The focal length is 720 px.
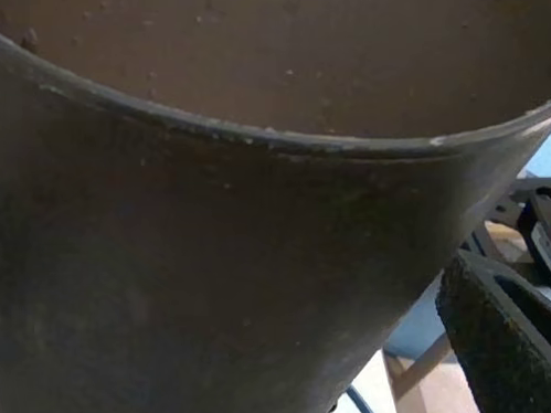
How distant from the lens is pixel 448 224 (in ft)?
0.26

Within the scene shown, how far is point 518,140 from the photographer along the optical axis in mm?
74

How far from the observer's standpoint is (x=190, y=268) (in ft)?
0.23

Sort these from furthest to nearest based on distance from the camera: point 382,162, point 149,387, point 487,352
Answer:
point 487,352 > point 149,387 > point 382,162

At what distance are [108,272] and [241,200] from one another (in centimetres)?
1.7

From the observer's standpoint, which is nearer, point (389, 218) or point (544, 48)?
point (389, 218)

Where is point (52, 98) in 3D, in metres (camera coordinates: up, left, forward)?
(0.009, 0.019, 0.061)

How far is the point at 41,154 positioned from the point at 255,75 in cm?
7.0

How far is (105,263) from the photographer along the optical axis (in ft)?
0.23

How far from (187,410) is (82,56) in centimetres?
6.1

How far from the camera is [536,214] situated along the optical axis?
1.423 feet

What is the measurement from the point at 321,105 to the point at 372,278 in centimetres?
5.6

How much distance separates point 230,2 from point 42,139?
69 mm

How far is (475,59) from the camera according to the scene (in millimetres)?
111

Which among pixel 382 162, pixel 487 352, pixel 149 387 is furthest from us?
pixel 487 352

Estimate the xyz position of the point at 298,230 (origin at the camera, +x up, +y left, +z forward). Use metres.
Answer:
(-0.002, -0.002, 0.068)

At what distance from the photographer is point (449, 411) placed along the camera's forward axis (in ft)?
4.43

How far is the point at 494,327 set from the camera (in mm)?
111

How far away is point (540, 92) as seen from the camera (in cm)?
9.7

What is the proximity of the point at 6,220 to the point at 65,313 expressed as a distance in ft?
0.04

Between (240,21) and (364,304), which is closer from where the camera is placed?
(364,304)

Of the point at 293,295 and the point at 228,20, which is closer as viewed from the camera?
the point at 293,295

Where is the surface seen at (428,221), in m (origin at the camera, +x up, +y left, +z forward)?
(-0.002, -0.015, 0.077)
